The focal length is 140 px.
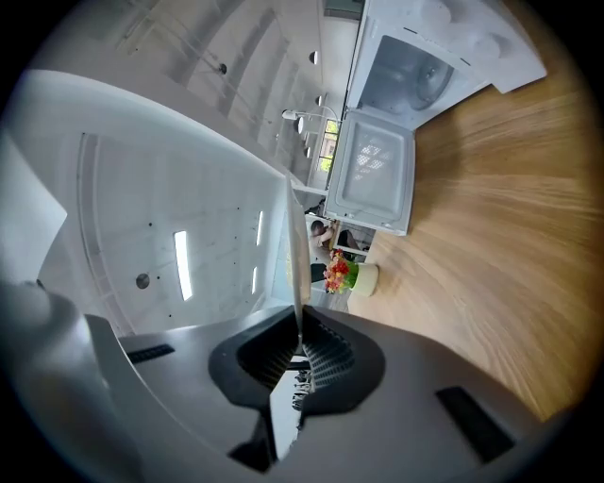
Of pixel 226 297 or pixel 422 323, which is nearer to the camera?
pixel 422 323

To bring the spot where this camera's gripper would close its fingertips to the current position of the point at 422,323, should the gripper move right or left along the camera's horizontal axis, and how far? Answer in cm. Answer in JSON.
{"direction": "right", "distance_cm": 25.5}

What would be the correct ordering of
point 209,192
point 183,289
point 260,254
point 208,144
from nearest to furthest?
point 208,144 → point 183,289 → point 209,192 → point 260,254

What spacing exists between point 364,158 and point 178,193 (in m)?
3.213

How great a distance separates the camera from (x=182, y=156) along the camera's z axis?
1.925 metres

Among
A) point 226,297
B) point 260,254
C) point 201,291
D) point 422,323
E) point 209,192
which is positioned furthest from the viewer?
point 260,254

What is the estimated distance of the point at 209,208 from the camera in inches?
126.92

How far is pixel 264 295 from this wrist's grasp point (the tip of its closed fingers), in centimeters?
728.5

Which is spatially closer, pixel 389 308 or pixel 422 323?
pixel 422 323

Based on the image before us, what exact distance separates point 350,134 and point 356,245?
184.9 centimetres

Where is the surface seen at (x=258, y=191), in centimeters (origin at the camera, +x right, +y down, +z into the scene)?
(-179.9, -189.5, 542.8)

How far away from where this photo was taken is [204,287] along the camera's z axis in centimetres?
353.5

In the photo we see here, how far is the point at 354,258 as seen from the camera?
7.049ft

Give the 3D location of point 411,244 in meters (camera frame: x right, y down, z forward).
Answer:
(0.294, 0.016, 0.333)

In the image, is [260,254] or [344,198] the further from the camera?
[260,254]

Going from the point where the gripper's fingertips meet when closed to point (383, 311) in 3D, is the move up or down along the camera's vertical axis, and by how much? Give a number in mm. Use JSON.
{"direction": "down", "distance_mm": 171}

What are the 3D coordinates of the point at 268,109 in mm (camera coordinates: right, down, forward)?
(-1130, -4257, 3662)

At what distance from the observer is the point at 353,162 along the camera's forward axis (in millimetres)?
363

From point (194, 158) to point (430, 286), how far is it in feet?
11.685

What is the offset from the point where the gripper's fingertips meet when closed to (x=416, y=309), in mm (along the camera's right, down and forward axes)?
(261, 106, 142)

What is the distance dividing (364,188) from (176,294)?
13.098 feet

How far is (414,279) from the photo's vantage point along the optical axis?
286mm

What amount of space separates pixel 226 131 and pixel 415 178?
1.702 metres

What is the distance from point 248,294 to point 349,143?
6835 mm

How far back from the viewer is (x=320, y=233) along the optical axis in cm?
211.4

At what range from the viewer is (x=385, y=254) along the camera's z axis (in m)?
0.461

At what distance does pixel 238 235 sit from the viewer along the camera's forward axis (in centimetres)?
499.1
